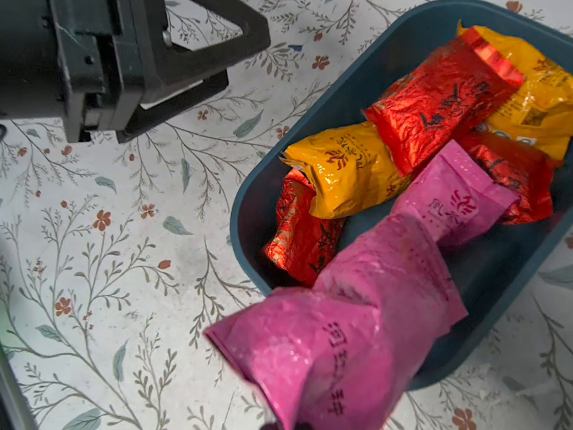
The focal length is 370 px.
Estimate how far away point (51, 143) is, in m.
0.396
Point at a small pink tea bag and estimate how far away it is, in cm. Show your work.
Pixel: (456, 199)
Opposite edges: (421, 173), (485, 230)
Apparent size = sqrt((485 - 421)^2 + (230 - 173)^2) = 86 px
Real size ≈ 5.1 cm
Distance from the camera = focal length * real size / apparent size = 370 * 5.1 / 86 = 21.9 cm
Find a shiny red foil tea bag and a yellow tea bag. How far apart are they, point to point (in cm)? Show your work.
Shiny red foil tea bag: pixel (438, 102), depth ≈ 24.6 cm
Yellow tea bag: pixel (342, 157), depth ≈ 24.4 cm
Difference across the image ≈ 7.2 cm
Depth difference = 24.6 - 24.4 = 0.2 cm
Distance = sqrt(difference across the image^2 + depth difference^2) = sqrt(7.2^2 + 0.2^2) = 7.2 cm
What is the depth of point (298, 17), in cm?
38.8
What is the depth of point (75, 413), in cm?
28.6
